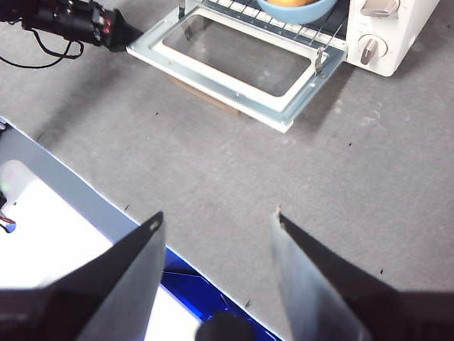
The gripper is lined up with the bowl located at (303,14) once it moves 10.3 cm right and 7.0 cm up.
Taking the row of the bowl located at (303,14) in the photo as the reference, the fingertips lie below it.
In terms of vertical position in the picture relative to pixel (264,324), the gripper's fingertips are further up.
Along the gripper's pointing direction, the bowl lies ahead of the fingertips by 35.0 cm.
